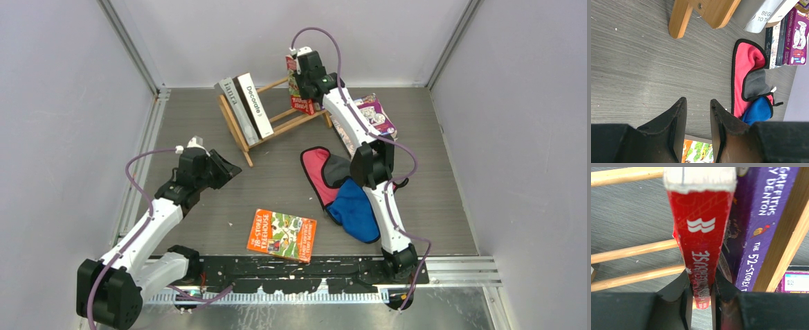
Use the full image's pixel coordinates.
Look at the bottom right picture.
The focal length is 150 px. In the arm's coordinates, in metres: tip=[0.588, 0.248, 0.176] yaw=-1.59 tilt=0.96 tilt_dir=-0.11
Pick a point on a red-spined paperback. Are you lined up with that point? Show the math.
Red-spined paperback: pixel (702, 235)
Where the gripper would land, going straight down: (693, 264)
Error right in the picture ~ -0.010 m (measured parallel to the ground, though from here the point appears right of the landing spot)
Error up in the picture ~ 0.017 m
Picture right, in the arm's axes = (cos(yaw), sin(yaw)) = (cos(-1.59), sin(-1.59)) = (-0.019, -1.000)
Picture up, in the arm's axes = (-sin(yaw), cos(yaw)) = (1.000, -0.019)
Move = error right * picture right + error up * picture up = -0.010 * (-0.019, -1.000) + 0.017 * (1.000, -0.019) = (0.017, 0.010) m
Goal = tip + move = (0.588, 0.248) + (0.017, 0.010) = (0.605, 0.258) m
Length of the move = sqrt(0.017**2 + 0.010**2) = 0.01972 m
Lined up (within 0.02 m)? 0.01972 < 0.02, so yes
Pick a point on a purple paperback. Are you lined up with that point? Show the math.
Purple paperback: pixel (757, 218)
Where the gripper would land, going straight down: (693, 264)
Error right in the picture ~ 0.018 m
Error up in the picture ~ 0.027 m
Picture right, in the arm's axes = (cos(yaw), sin(yaw)) = (cos(-1.59), sin(-1.59)) = (-0.019, -1.000)
Picture up, in the arm's axes = (-sin(yaw), cos(yaw)) = (1.000, -0.019)
Move = error right * picture right + error up * picture up = 0.018 * (-0.019, -1.000) + 0.027 * (1.000, -0.019) = (0.027, -0.019) m
Goal = tip + move = (0.588, 0.248) + (0.027, -0.019) = (0.615, 0.229) m
Length of the move = sqrt(0.027**2 + (-0.019)**2) = 0.033 m
Lined up (within 0.02 m)? 0.033 >= 0.02, so no
